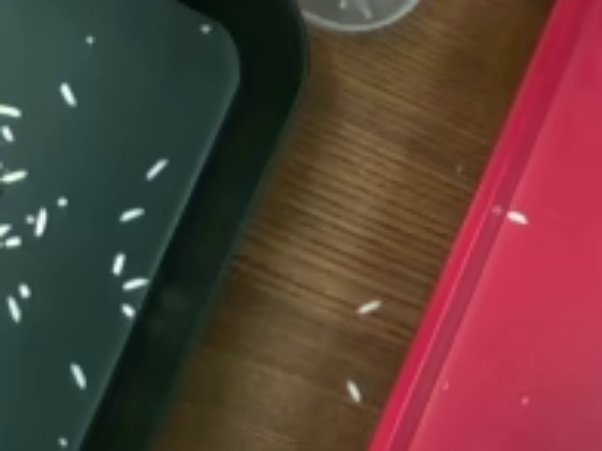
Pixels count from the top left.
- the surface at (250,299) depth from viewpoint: 264 millimetres
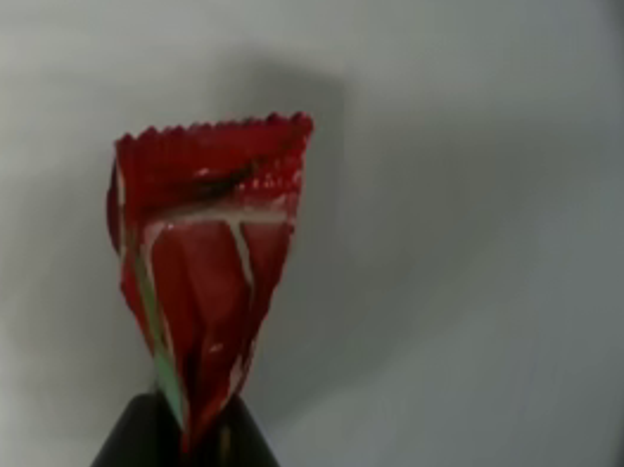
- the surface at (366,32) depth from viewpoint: 89 millimetres
